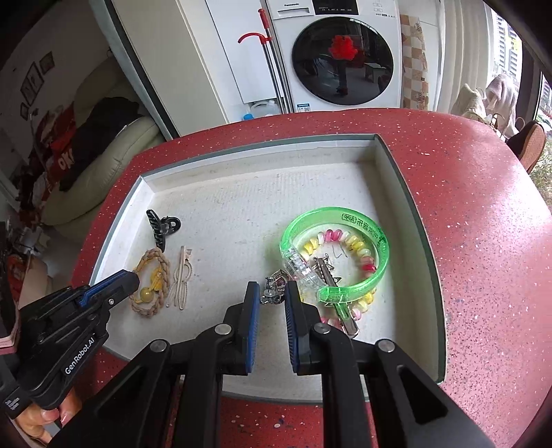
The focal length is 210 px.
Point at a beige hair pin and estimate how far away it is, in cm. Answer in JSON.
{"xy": [181, 276], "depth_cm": 17.2}
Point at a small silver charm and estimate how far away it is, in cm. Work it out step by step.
Position in the image: (274, 288)
Endpoints: (270, 304), (281, 269)
Size in pixels = sqrt((281 - 270)^2 + (304 - 269)^2) = 37 px
Actual size ≈ 2.6 cm
Distance = focal length * actual size / size in pixels = 210 * 2.6 / 37 = 14.8 cm
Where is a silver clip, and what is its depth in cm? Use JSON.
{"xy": [331, 279], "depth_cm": 13.6}
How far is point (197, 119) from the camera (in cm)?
80.6
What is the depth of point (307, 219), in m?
0.163
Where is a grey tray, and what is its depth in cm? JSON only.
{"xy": [393, 195], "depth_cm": 15.5}
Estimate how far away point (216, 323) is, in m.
0.146
